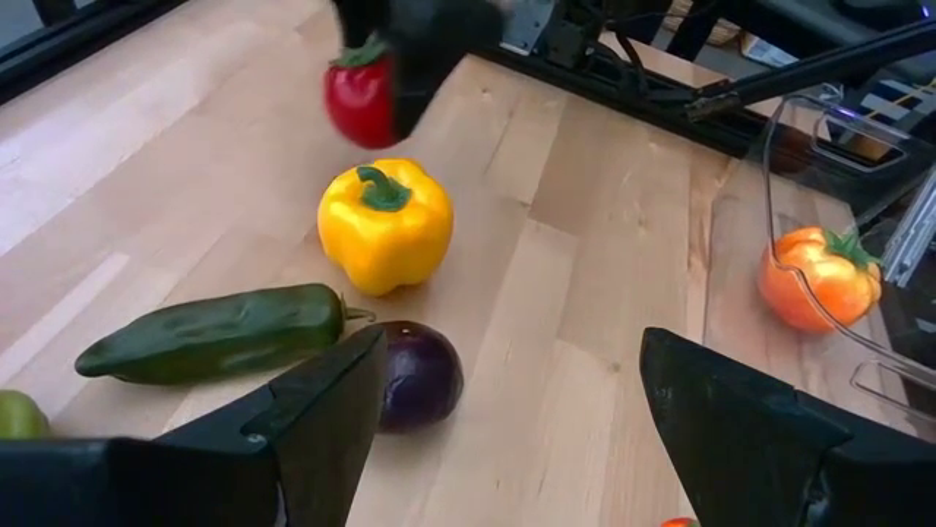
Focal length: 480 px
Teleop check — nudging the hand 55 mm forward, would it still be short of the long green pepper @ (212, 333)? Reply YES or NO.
YES
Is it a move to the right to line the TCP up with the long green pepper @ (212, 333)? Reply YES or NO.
NO
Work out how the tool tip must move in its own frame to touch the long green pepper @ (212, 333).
left: 145 mm, down: 59 mm, forward: 120 mm
